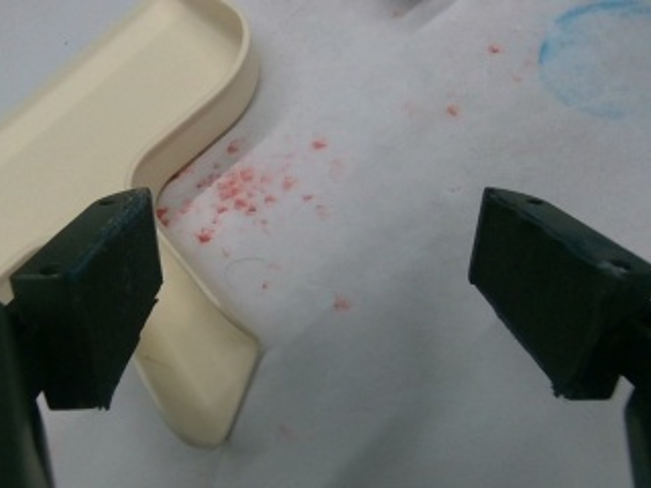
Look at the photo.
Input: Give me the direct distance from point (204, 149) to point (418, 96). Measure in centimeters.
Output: 7.9 centimeters
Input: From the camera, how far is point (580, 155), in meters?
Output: 0.135 meters
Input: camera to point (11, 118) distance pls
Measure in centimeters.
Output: 19.3 centimeters
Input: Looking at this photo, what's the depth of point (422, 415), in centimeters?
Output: 11.3 centimeters
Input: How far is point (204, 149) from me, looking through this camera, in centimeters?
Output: 16.3 centimeters
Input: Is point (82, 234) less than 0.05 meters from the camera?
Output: Nope
